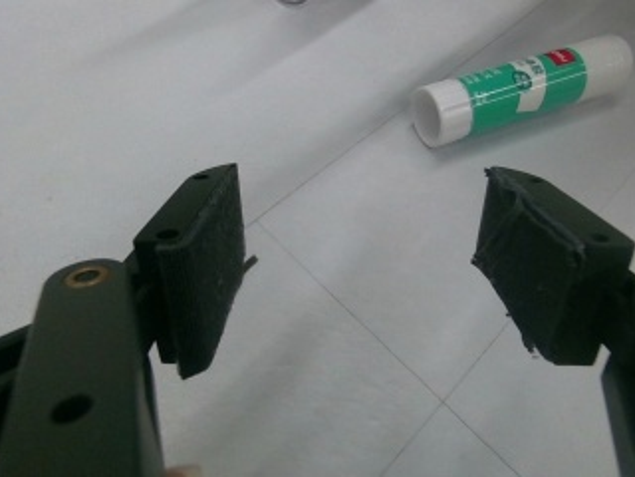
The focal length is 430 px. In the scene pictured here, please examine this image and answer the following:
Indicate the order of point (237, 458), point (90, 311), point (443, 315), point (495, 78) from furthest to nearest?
point (495, 78) → point (443, 315) → point (237, 458) → point (90, 311)

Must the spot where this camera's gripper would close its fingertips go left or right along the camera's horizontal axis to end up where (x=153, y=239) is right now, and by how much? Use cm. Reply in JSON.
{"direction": "left", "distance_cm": 3.9}

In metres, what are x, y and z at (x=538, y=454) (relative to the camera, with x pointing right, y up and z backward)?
(0.067, -0.065, -0.126)

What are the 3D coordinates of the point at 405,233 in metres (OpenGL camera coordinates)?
(0.034, 0.002, -0.164)

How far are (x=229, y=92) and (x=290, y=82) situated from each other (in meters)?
0.029

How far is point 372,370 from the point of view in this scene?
139 mm

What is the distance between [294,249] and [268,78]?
0.093 m

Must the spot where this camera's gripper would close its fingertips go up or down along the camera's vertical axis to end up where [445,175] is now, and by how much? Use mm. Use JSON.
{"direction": "up", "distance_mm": 21}

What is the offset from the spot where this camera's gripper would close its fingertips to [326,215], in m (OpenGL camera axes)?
(-0.005, 0.004, -0.061)

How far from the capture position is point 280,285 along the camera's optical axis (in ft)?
0.505

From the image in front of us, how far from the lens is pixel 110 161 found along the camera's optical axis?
0.181m

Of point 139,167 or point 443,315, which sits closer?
point 443,315

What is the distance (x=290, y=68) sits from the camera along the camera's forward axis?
209 mm

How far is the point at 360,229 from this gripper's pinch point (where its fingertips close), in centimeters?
5.8

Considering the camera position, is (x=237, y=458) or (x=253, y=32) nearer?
(x=237, y=458)

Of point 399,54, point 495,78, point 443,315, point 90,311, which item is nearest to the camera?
point 90,311

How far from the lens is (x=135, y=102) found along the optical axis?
0.198 m

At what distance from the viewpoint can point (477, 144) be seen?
18.6 centimetres

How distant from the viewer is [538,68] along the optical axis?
0.173 metres

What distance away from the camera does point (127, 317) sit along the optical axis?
7.0cm

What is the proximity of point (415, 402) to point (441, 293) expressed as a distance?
0.039 m

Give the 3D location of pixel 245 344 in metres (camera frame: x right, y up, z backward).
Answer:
(-0.024, -0.035, -0.143)

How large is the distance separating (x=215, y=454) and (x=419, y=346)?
2.81 inches

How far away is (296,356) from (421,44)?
0.553 feet

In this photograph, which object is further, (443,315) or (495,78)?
(495,78)

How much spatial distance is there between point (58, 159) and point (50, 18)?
0.098 meters

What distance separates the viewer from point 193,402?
135mm
